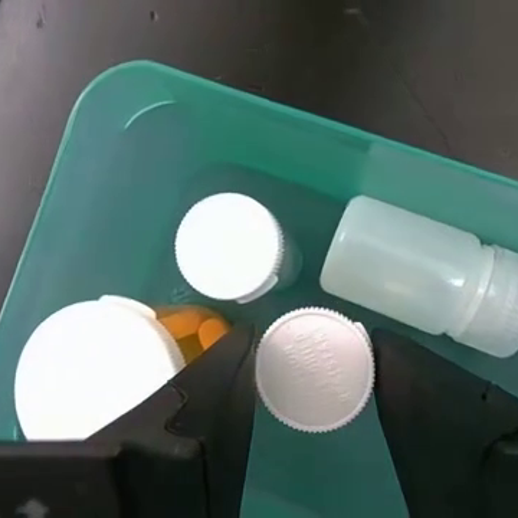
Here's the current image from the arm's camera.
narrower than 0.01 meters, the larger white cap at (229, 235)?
No.
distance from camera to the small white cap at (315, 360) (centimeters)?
Around 9.9 centimeters.
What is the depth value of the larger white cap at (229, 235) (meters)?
Around 0.110 meters.
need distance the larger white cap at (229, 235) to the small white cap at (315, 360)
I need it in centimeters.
Around 3.5 centimeters.
